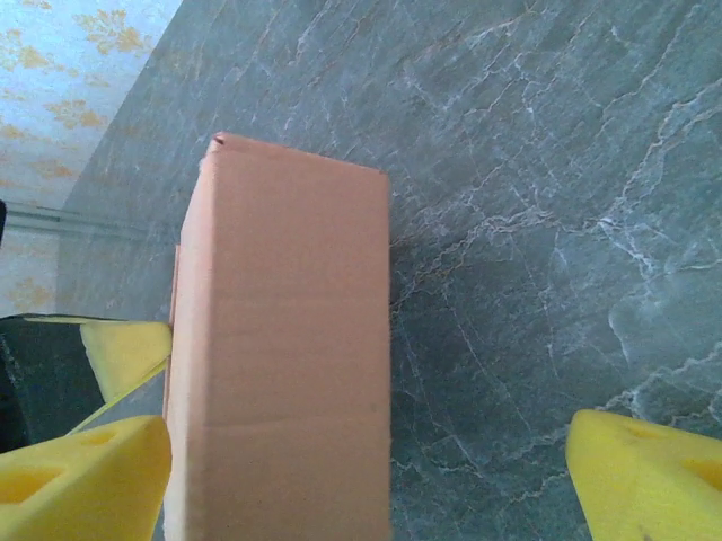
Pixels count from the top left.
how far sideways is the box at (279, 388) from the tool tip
left: 1.7 centimeters
